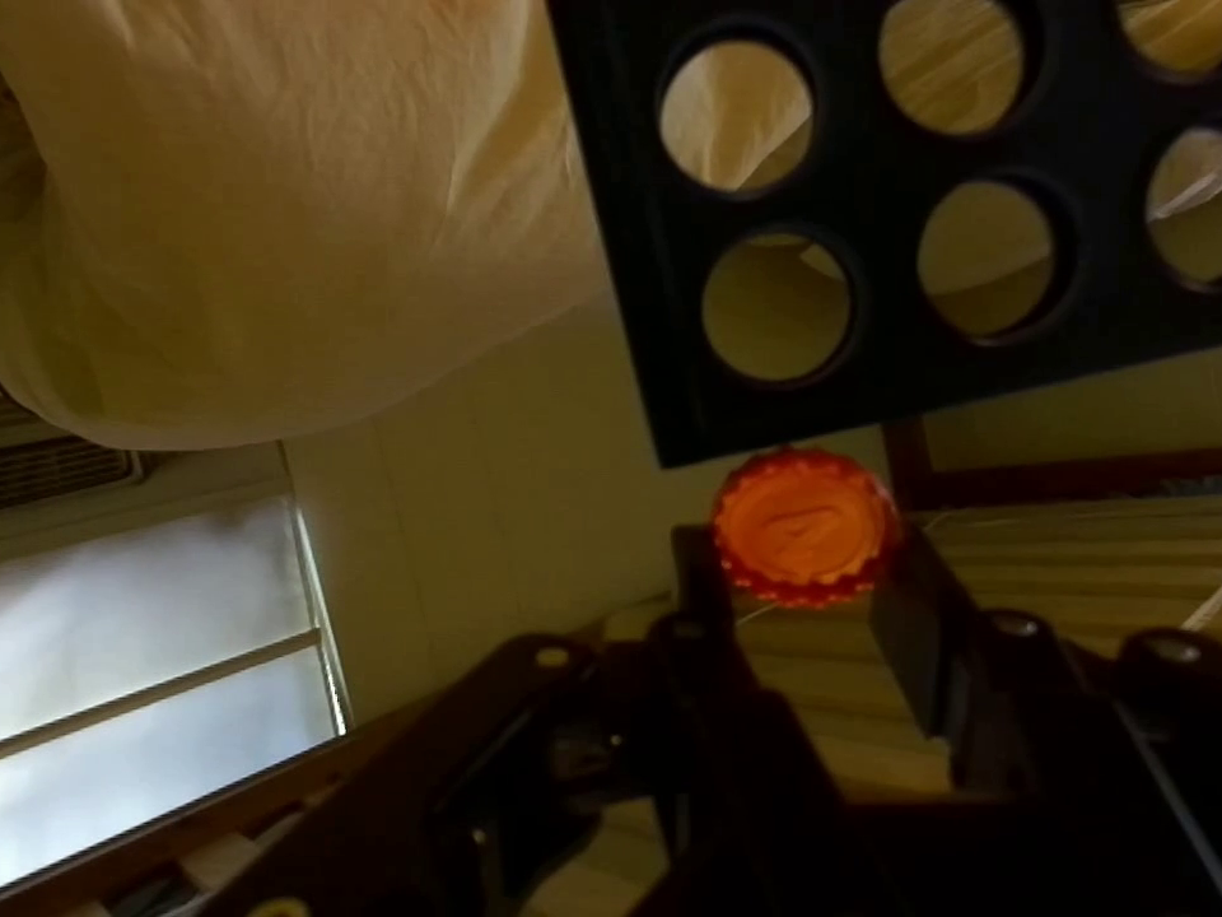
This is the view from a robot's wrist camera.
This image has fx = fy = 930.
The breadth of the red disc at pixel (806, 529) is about 32 millimetres.
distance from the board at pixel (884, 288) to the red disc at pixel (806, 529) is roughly 41 millimetres
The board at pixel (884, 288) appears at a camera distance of 147 millimetres.
